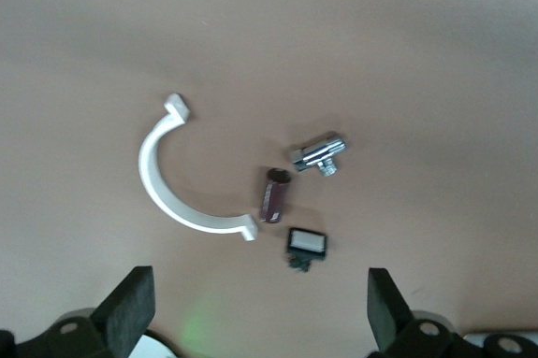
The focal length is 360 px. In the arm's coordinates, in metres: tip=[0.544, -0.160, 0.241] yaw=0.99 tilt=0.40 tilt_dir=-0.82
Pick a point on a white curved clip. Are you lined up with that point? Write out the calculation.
White curved clip: pixel (194, 219)
Going straight down, the gripper lands at: (295, 104)
Gap right in the picture ≈ -0.126 m
Gap up in the picture ≈ -0.150 m
Picture right, in the arm's axes = (cos(yaw), sin(yaw)) = (cos(0.99), sin(0.99)) = (0.549, 0.836)
Picture up, in the arm's axes = (-sin(yaw), cos(yaw)) = (-0.836, 0.549)
Move = gap right × picture right + gap up × picture up = -0.126 × (0.549, 0.836) + (-0.150) × (-0.836, 0.549) = (0.056, -0.188) m
Goal = tip + move = (0.544, -0.160) + (0.056, -0.188) = (0.600, -0.348) m
Distance to move = √(0.056² + (-0.188)²) = 0.196 m
Lined up (within 0.02 m)? 0.196 ≥ 0.02, so no
